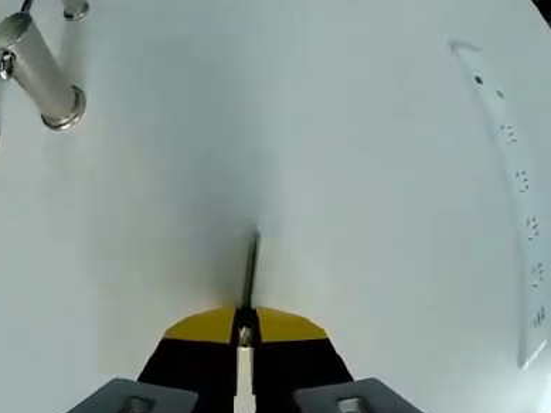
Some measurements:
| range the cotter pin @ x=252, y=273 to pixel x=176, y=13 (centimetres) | 15.4 |
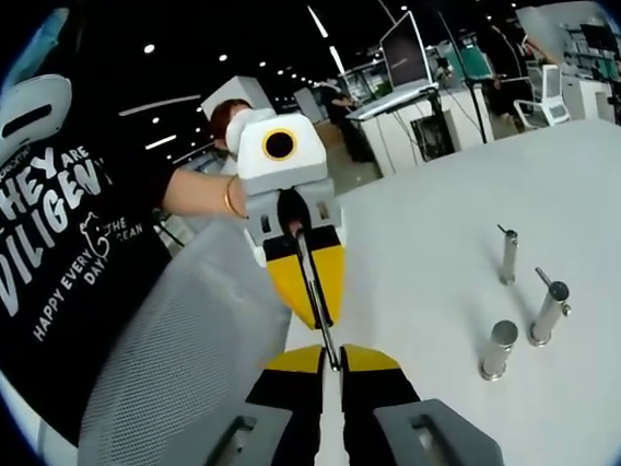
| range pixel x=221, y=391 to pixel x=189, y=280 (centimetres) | 15.0 |
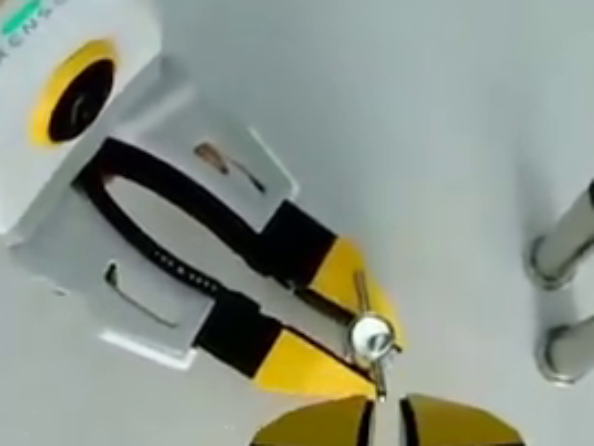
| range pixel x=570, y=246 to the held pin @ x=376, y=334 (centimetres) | 8.5 |
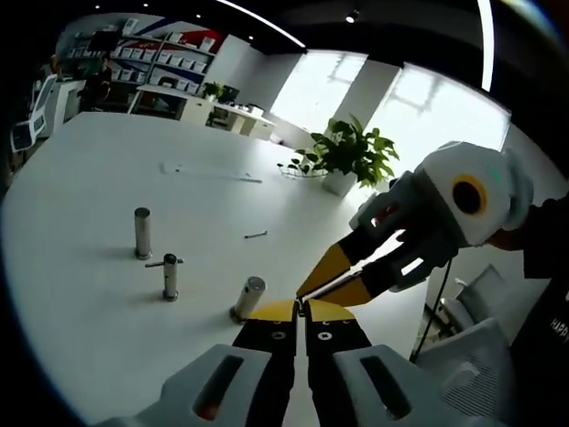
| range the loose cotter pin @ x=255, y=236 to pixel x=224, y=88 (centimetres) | 339.4 |
